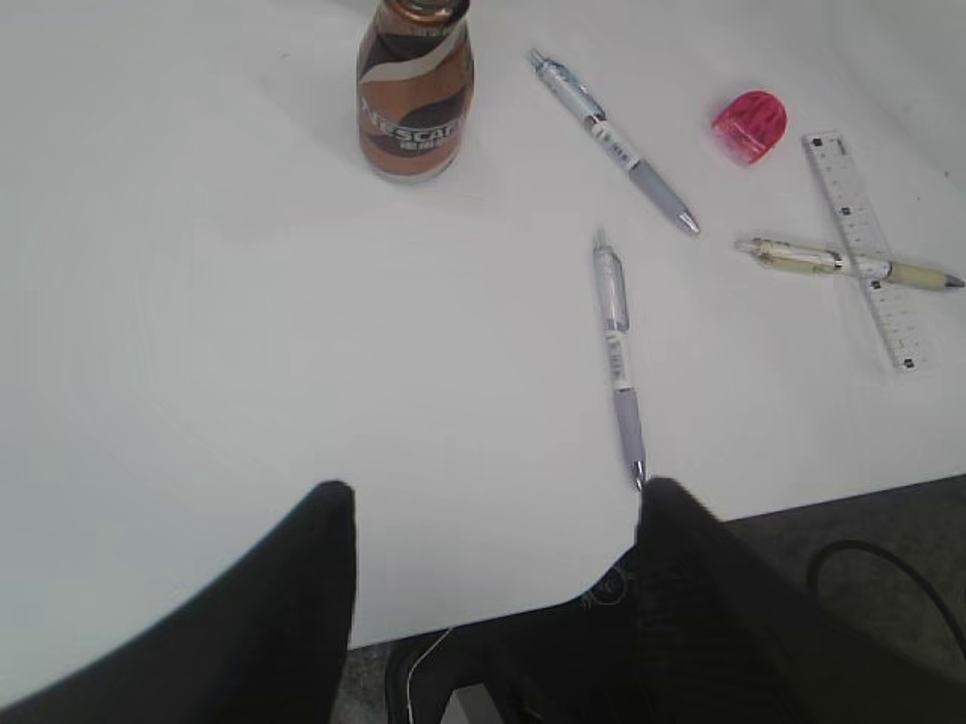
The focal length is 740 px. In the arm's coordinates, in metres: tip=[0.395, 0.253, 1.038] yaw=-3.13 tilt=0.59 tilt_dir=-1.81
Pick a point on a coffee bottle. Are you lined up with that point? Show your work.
Coffee bottle: pixel (414, 71)
Where the gripper would land: (403, 504)
Offset right in the image ≈ -0.007 m
Offset up in the image ≈ 0.186 m
Image right, in the arm's axes = (cos(yaw), sin(yaw)) = (cos(-3.13), sin(-3.13)) = (-1.000, -0.012)
Image up, in the arm's axes = (-sin(yaw), cos(yaw)) = (0.012, -1.000)
Move = offset right × image right + offset up × image up = -0.007 × (-1.000, -0.012) + 0.186 × (0.012, -1.000) = (0.009, -0.186) m
Target = tip + move = (0.395, 0.253) + (0.009, -0.186) = (0.404, 0.067) m
Distance to move = √(0.009² + (-0.186)²) = 0.186 m
Lined up (within 0.02 m)? 0.186 ≥ 0.02, so no
